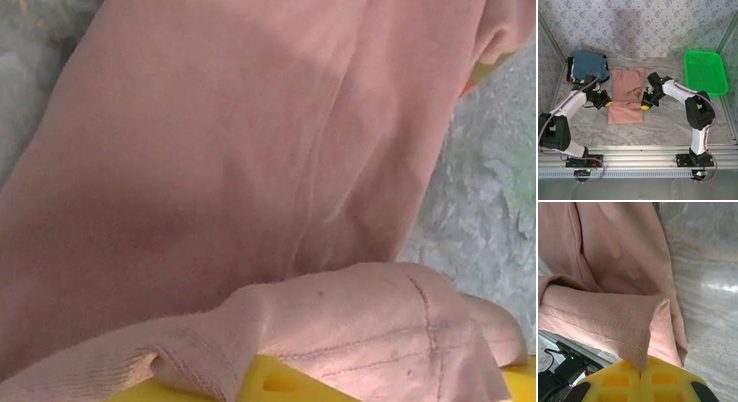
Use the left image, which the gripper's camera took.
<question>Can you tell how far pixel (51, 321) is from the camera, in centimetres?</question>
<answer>It's about 16.4 centimetres away.</answer>
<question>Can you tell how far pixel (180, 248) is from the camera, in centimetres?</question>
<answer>It's about 18.4 centimetres away.</answer>
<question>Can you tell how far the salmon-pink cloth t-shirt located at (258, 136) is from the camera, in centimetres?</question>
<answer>It's about 18.7 centimetres away.</answer>
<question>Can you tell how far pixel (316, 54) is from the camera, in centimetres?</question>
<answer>It's about 18.8 centimetres away.</answer>
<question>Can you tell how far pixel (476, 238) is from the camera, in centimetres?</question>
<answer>It's about 35.5 centimetres away.</answer>
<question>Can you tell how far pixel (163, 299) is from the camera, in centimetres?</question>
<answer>It's about 18.6 centimetres away.</answer>
